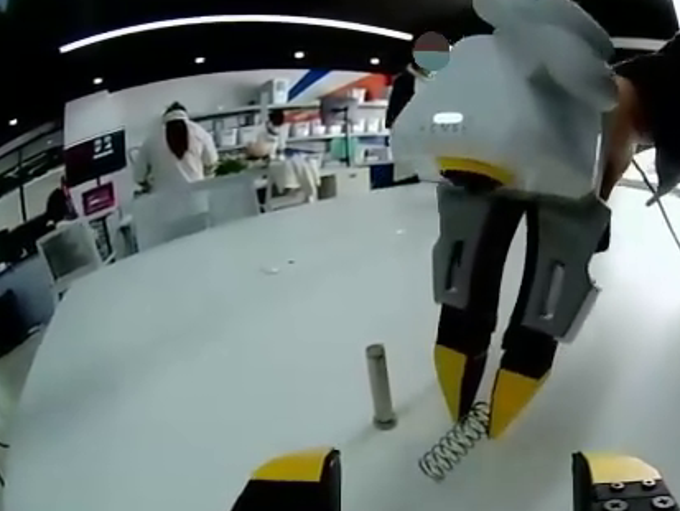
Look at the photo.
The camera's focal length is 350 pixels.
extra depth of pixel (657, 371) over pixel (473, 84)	9 centimetres
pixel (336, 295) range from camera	44 centimetres
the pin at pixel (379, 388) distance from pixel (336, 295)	24 centimetres
